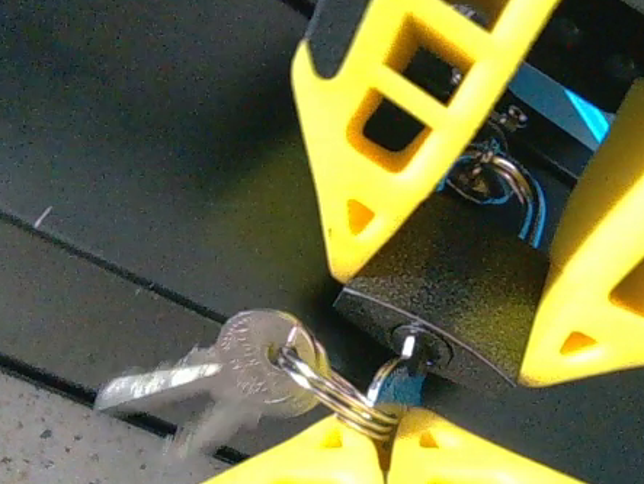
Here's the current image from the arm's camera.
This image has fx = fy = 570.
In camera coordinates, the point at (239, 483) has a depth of 7.0 cm.
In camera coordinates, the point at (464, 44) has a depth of 6.6 cm.
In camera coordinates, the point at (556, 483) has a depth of 6.5 cm.
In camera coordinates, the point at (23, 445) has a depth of 22.8 cm.
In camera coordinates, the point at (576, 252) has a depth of 8.1 cm.
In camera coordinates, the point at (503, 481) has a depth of 6.9 cm.
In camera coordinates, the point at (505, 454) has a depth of 7.3 cm.
